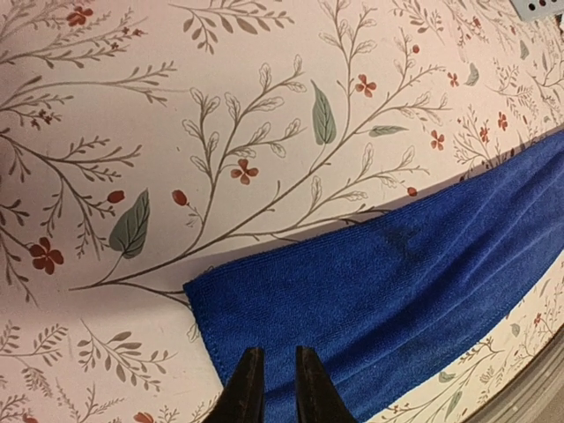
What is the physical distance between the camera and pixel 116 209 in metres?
0.126

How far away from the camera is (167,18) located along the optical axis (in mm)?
128

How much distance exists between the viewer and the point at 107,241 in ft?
0.409

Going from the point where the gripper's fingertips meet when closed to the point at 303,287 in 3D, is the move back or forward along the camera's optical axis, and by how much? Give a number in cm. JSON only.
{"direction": "forward", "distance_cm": 5.6}

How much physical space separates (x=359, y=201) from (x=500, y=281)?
160 mm

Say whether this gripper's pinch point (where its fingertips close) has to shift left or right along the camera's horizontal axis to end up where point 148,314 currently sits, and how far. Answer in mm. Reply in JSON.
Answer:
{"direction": "left", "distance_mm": 64}

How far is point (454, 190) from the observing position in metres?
0.177

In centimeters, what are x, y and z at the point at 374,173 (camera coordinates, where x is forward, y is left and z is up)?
(16.2, -5.4, 1.9)

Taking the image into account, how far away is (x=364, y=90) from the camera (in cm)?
15.9

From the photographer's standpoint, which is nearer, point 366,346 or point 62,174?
point 62,174

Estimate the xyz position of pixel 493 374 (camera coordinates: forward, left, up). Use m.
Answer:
(0.214, -0.212, -0.166)

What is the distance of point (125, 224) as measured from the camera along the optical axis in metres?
0.127

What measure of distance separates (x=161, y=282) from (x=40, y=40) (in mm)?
146

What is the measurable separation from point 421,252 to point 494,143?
4.73 inches

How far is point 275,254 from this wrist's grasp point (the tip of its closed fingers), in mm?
60

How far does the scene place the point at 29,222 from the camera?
0.112m

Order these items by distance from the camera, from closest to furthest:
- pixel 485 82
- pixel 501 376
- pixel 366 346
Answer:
pixel 366 346
pixel 485 82
pixel 501 376

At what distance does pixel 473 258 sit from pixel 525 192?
9.7 centimetres

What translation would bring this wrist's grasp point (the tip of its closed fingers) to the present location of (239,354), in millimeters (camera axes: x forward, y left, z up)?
(49, 21, -25)

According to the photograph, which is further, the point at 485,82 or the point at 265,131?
the point at 485,82

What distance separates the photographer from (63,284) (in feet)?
0.388

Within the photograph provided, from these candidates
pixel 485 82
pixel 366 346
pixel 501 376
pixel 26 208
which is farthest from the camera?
pixel 501 376

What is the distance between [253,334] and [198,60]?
0.141m

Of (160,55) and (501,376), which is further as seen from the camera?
(501,376)

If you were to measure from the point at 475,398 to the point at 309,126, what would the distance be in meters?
0.295

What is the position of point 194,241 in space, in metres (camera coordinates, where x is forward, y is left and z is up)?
(0.137, 0.040, -0.016)

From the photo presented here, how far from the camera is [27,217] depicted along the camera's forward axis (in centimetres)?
11.2
